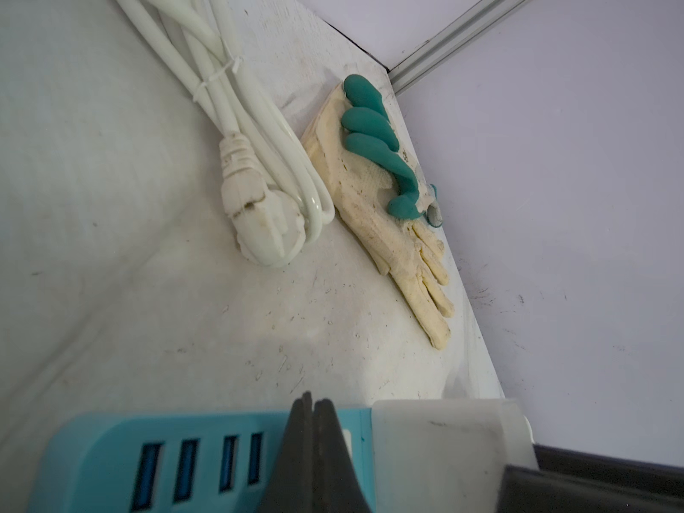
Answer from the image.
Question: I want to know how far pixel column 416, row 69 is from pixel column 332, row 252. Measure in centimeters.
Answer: 41.0 cm.

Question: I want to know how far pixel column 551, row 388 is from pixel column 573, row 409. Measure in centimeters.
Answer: 3.7 cm.

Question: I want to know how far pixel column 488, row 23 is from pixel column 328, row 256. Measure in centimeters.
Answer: 43.8 cm.

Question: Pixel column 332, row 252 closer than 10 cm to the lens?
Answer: No.

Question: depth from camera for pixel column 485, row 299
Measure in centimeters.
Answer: 51.8 cm.

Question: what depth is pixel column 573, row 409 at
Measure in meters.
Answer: 0.488 m.

